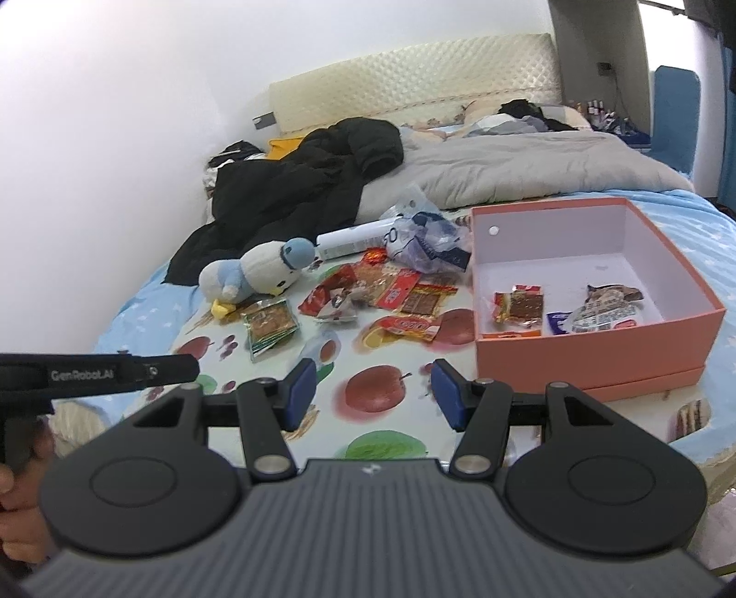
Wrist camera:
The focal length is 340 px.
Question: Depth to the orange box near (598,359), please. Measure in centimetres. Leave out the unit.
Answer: 28.2

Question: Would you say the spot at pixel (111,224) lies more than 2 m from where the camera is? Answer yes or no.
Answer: No

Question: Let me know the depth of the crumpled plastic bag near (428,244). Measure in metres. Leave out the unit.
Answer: 0.597

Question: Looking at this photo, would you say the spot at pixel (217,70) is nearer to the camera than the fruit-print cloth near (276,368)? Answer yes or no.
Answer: No

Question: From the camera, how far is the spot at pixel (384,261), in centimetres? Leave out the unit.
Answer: 70.3

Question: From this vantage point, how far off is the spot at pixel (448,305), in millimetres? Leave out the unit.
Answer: 554

